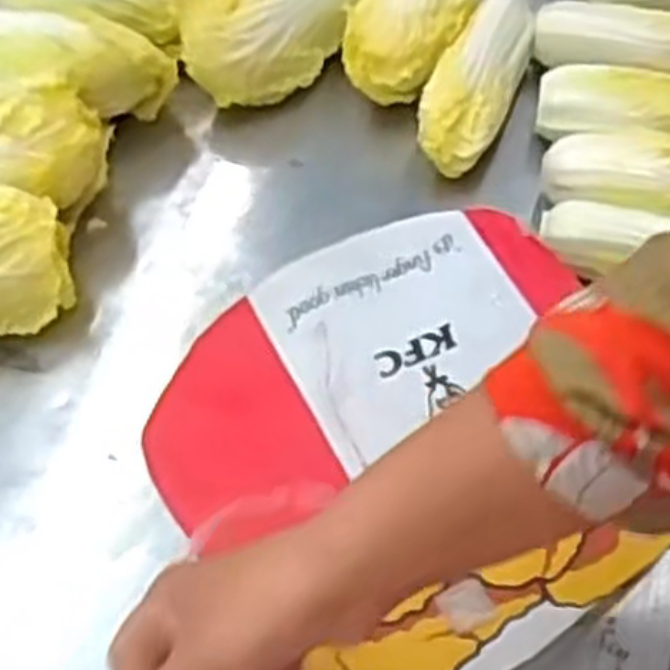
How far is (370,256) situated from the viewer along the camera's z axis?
0.631 metres

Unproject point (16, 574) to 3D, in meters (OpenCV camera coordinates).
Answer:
(-0.158, 0.119, 0.531)

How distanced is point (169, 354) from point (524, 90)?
0.284m

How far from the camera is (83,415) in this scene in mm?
583

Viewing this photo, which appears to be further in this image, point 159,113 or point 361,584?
point 159,113

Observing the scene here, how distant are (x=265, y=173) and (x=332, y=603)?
1.211 ft

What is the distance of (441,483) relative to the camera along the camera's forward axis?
37.3 cm

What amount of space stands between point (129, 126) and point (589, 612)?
1.376 feet

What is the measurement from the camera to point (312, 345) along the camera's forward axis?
0.593m

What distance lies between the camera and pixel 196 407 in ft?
1.909

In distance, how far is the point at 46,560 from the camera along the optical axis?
21.06 inches

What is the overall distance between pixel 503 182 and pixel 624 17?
12.5cm

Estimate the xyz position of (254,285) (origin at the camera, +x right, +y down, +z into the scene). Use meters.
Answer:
(-0.045, -0.026, 0.628)

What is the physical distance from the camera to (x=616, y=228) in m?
0.577

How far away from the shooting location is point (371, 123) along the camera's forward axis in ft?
2.249

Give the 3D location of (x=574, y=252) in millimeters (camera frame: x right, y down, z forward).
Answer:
(130, -43, 586)

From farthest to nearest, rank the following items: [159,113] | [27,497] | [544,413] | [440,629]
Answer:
[159,113]
[27,497]
[440,629]
[544,413]

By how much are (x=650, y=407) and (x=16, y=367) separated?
38.2cm

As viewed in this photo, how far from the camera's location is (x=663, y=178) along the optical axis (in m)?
0.597

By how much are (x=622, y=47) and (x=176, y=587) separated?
1.426 feet

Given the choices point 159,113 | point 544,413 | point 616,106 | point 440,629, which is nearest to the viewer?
point 544,413

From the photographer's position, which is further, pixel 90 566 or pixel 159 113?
pixel 159 113
